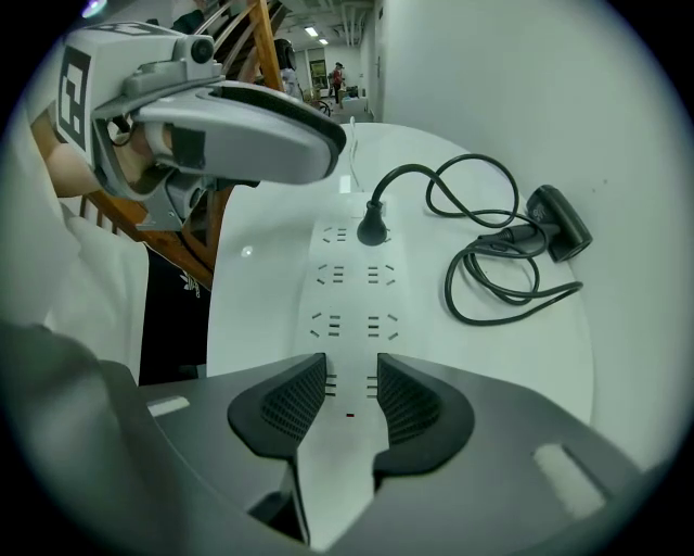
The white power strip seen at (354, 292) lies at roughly 13.3cm from the camera.
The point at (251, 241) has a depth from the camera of 19.0cm.
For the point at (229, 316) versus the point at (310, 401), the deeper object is the point at (229, 316).
